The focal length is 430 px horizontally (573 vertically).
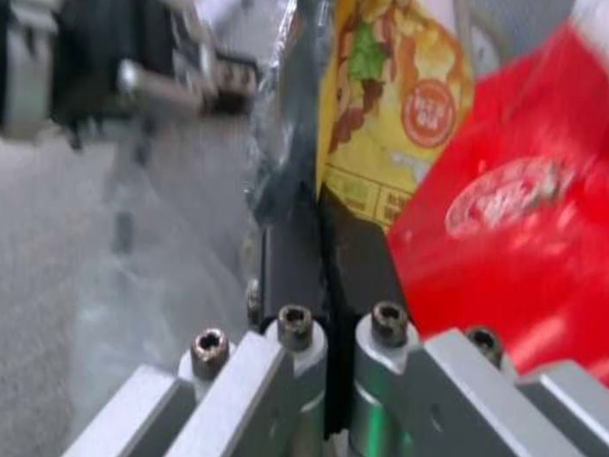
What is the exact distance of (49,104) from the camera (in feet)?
0.40

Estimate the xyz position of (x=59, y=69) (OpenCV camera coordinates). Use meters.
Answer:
(-0.075, -0.036, 0.122)

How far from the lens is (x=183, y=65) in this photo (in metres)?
0.15

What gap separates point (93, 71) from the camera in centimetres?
12.7

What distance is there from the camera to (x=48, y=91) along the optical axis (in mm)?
121

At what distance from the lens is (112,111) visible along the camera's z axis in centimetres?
13.7

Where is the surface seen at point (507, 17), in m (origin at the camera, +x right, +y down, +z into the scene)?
(0.097, -0.076, 0.206)

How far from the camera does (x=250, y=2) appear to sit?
198mm

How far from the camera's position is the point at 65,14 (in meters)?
0.12

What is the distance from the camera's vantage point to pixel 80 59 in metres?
0.12

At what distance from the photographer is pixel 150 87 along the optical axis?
132mm
